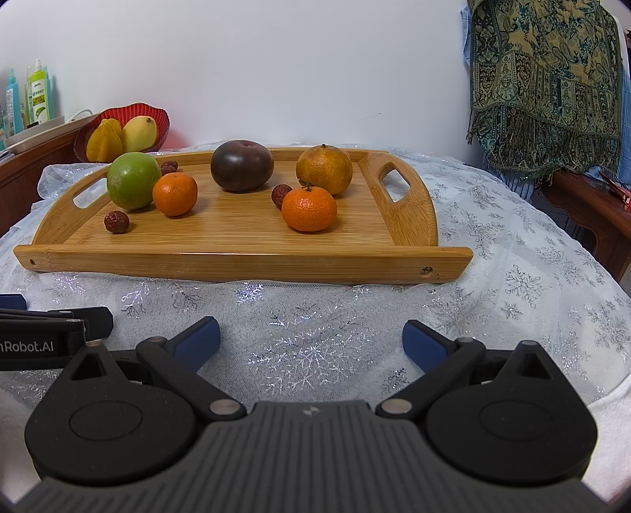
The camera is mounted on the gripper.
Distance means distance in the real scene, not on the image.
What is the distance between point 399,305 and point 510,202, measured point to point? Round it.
32 cm
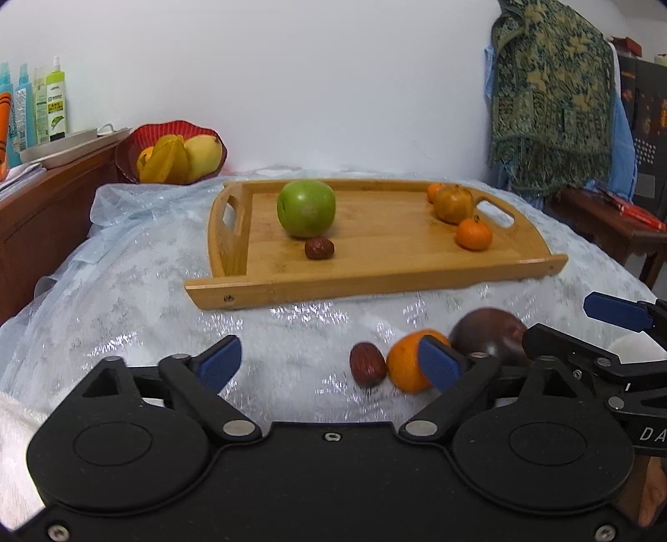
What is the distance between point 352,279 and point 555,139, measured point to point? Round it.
87 cm
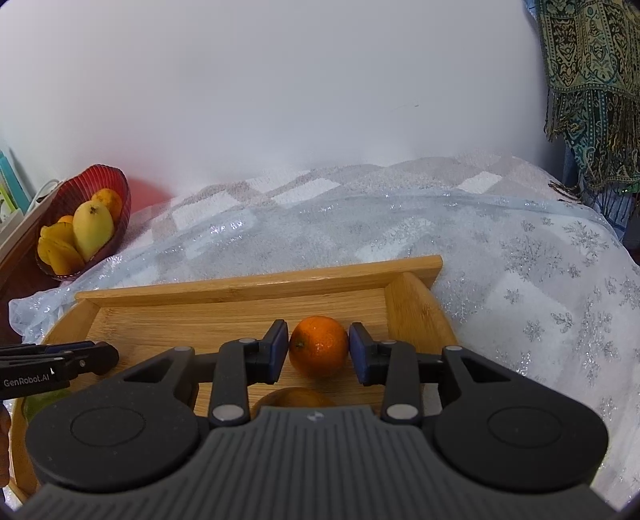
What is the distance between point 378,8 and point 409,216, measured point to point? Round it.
31 cm
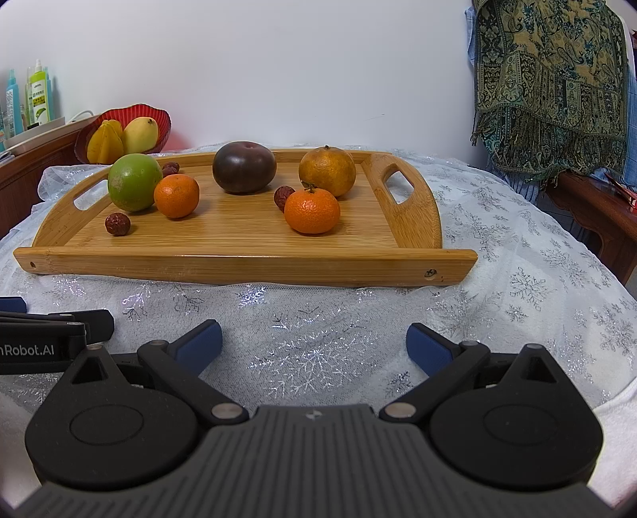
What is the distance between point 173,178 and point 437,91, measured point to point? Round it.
64 cm
